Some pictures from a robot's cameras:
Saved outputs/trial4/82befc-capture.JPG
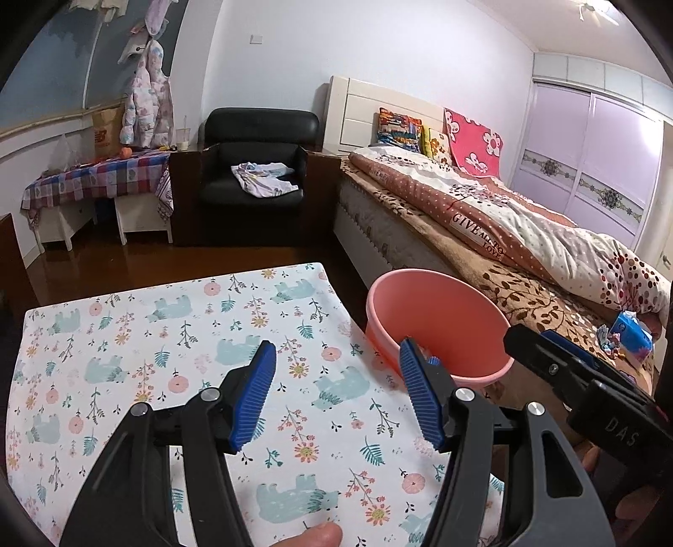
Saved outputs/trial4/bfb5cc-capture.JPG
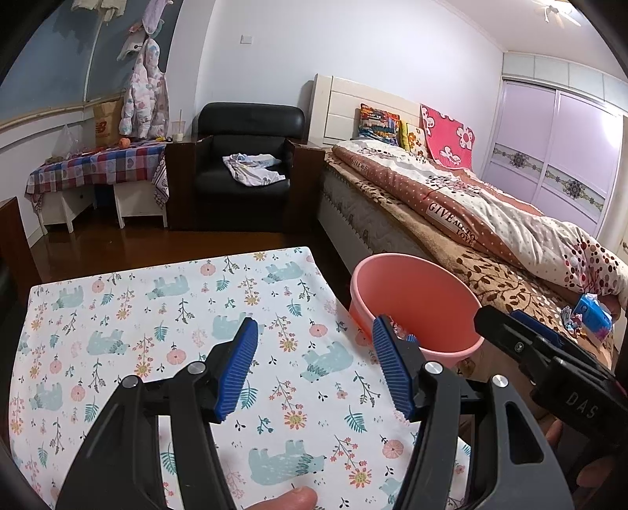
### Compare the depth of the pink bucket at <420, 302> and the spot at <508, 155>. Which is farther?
The spot at <508, 155>.

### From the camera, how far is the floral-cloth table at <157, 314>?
255 millimetres.

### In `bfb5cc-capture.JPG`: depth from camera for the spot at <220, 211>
1294 millimetres.

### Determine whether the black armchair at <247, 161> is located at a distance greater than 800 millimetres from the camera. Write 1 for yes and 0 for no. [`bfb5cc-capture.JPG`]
1

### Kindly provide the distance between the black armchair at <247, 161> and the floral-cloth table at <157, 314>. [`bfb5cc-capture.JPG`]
1281 millimetres.

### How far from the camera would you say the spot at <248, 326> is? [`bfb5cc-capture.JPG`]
109 millimetres.

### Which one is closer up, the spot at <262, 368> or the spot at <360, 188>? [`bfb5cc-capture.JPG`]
The spot at <262, 368>.

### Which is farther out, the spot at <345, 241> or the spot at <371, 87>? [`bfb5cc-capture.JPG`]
The spot at <371, 87>.

